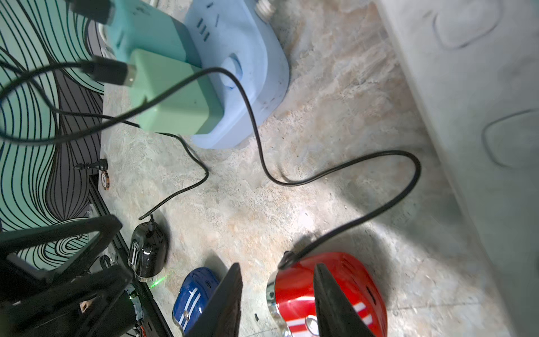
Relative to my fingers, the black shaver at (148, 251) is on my left.
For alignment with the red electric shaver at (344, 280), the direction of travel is right.
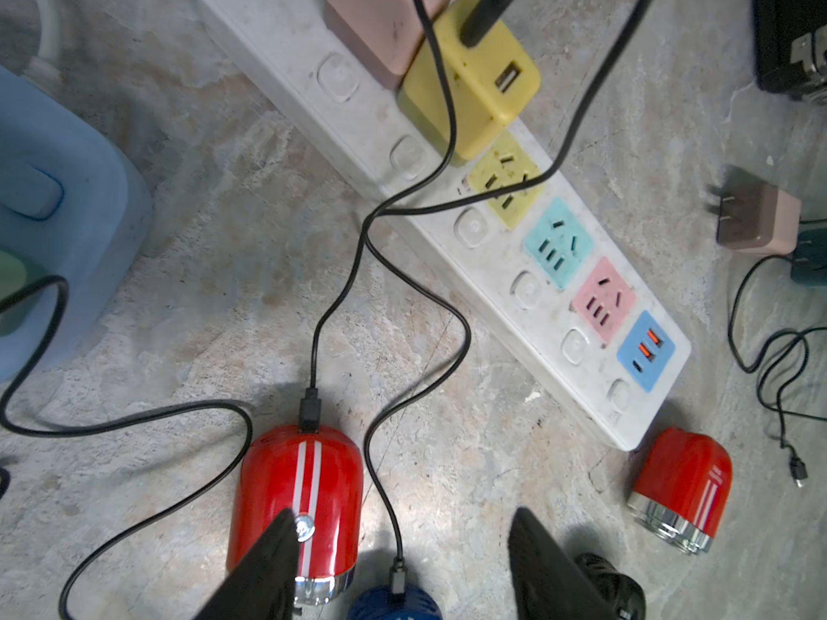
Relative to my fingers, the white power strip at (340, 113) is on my left.
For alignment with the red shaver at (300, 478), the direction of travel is left.
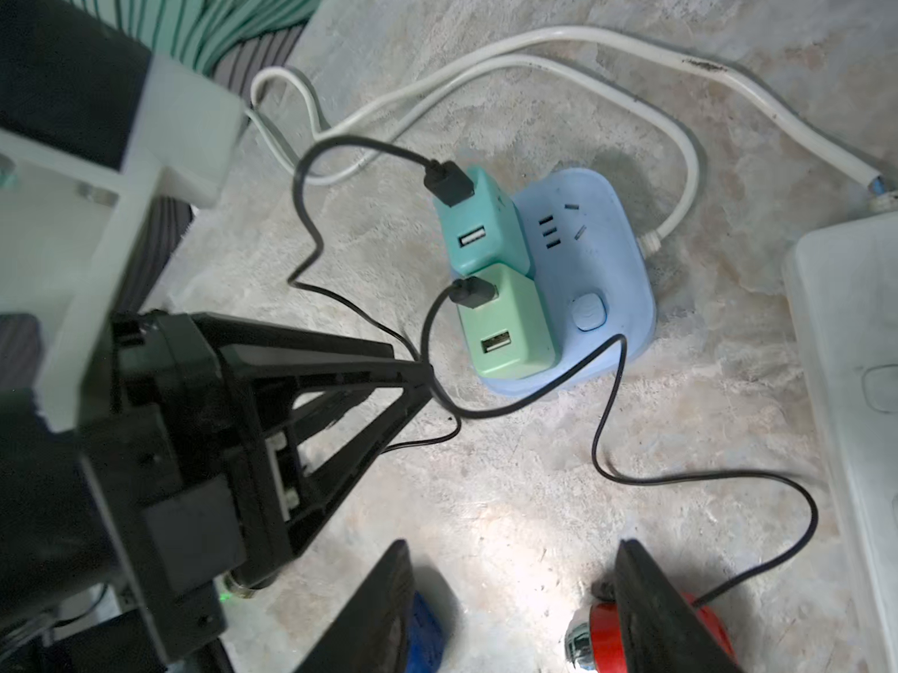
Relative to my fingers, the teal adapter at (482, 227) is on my left.
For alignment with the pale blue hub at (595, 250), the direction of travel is right.
